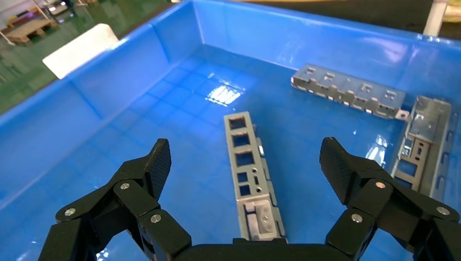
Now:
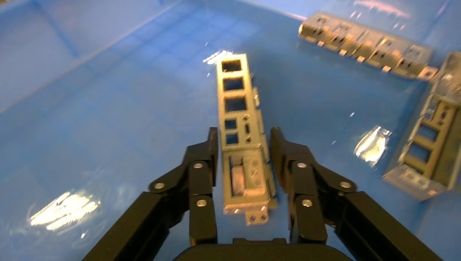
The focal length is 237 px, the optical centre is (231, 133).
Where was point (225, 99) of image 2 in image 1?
[236, 154]
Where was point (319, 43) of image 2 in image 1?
[309, 91]
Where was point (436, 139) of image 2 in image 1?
[415, 172]
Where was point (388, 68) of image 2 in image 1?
[369, 111]
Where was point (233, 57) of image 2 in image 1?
[238, 115]
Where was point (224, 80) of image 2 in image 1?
[232, 136]
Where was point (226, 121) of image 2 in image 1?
[238, 175]
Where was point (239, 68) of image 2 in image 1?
[244, 125]
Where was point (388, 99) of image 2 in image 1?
[372, 138]
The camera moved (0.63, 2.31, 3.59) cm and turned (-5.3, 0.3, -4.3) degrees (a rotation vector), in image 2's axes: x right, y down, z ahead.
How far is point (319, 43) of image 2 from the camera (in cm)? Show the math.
In image 1: (309, 91)
Lens distortion: small
Corrected for the turn = (309, 91) rotated by (5.3, -0.3, 4.3) degrees = (313, 74)
Shift in y = 74 − 43 = 31 px
Pixels from centre = 74 − 133 = -59 px
Depth = (focal length × move down − pixels from centre × move ahead) ÷ shift = (237 × 2.31 − (-59) × 3.59) ÷ 31 = (547.47 − (-211.81)) ÷ 31 = 759.28 ÷ 31 = 24.5 cm
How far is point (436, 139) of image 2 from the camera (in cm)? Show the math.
In image 1: (415, 172)
Lens distortion: small
Corrected for the turn = (415, 172) rotated by (5.3, -0.3, 4.3) degrees = (408, 163)
Shift in x = 408 − 436 = -28 px
Pixels from centre = 408 − 231 = 177 px
Depth = (focal length × move right − pixels from centre × move ahead) ÷ shift = (237 × 0.63 − 177 × 3.59) ÷ (-28) = (149.31 − 635.43) ÷ (-28) = -486.12 ÷ (-28) = 17.4 cm
